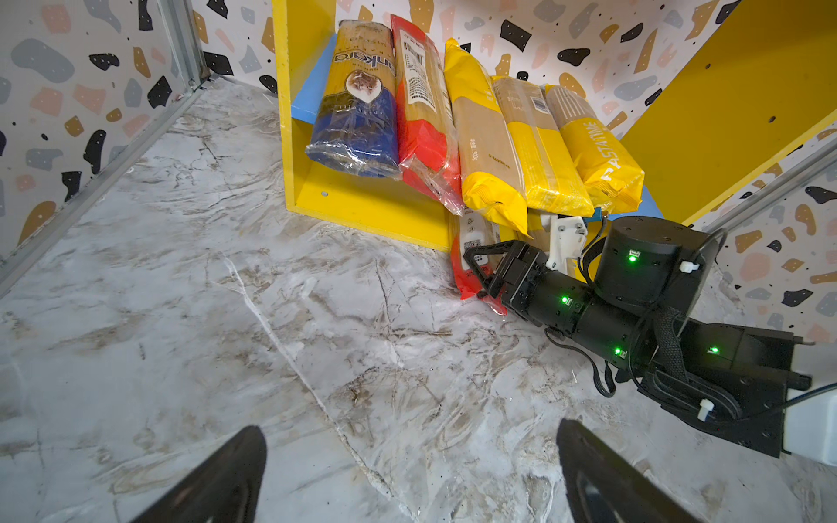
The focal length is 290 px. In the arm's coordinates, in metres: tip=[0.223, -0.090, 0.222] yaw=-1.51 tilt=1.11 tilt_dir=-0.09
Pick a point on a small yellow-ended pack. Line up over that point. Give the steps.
Small yellow-ended pack: at (611, 175)
Going straight down, the gripper lands at: (339, 482)
Offset right in the image ≈ 0.244 m
Offset up in the image ≈ 0.261 m
Image right, in the arm's axes = (cos(yaw), sin(yaw)) = (cos(-1.51), sin(-1.51)) = (0.061, -0.998)
Image up, in the arm's axes = (-sin(yaw), cos(yaw)) = (0.998, 0.061)
Move = offset right * image right + offset up * image up = 0.244 * (0.061, -0.998) + 0.261 * (0.998, 0.061) = (0.275, -0.228) m
New position = tip + move = (0.223, -0.090) + (0.275, -0.228) = (0.498, -0.318) m
Length of the move = sqrt(0.275^2 + (-0.228)^2) = 0.357 m
Lined up to begin with (within 0.02 m)? 0.357 >= 0.02, so no
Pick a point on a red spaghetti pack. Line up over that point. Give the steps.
Red spaghetti pack: at (428, 149)
Going straight down, the gripper lands at: (339, 482)
Offset right in the image ≈ 0.028 m
Offset up in the image ≈ 0.221 m
Image right, in the arm's axes = (cos(yaw), sin(yaw)) = (cos(-1.51), sin(-1.51)) = (0.061, -0.998)
Image up, in the arm's axes = (-sin(yaw), cos(yaw)) = (0.998, 0.061)
Move = offset right * image right + offset up * image up = 0.028 * (0.061, -0.998) + 0.221 * (0.998, 0.061) = (0.222, -0.014) m
New position = tip + move = (0.223, -0.090) + (0.222, -0.014) = (0.445, -0.104) m
Length of the move = sqrt(0.222^2 + (-0.014)^2) = 0.222 m
Lined up to begin with (within 0.02 m)? 0.222 >= 0.02, so no
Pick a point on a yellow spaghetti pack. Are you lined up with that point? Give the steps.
Yellow spaghetti pack: at (556, 193)
Going straight down, the gripper lands at: (339, 482)
Offset right in the image ≈ 0.174 m
Offset up in the image ≈ 0.229 m
Image right, in the arm's axes = (cos(yaw), sin(yaw)) = (cos(-1.51), sin(-1.51)) = (0.061, -0.998)
Image up, in the arm's axes = (-sin(yaw), cos(yaw)) = (0.998, 0.061)
Move = offset right * image right + offset up * image up = 0.174 * (0.061, -0.998) + 0.229 * (0.998, 0.061) = (0.239, -0.160) m
New position = tip + move = (0.223, -0.090) + (0.239, -0.160) = (0.462, -0.250) m
Length of the move = sqrt(0.239^2 + (-0.160)^2) = 0.288 m
Lined up (within 0.02 m)? 0.288 >= 0.02, so no
